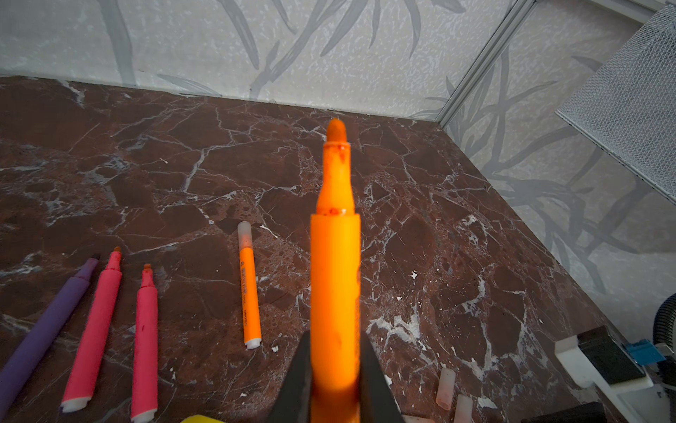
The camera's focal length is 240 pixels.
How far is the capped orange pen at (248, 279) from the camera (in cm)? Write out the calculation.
True span ~ 13.4 cm
Opposite edges: (245, 221), (253, 348)
Span in pixels = sqrt((253 - 245)**2 + (348 - 221)**2) = 127 px
Distance from the camera = focal length * true span / span in pixels = 240 * 13.4 / 127 = 25.3 cm
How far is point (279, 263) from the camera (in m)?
0.293
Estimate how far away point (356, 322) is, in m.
0.068
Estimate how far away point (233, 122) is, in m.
0.414
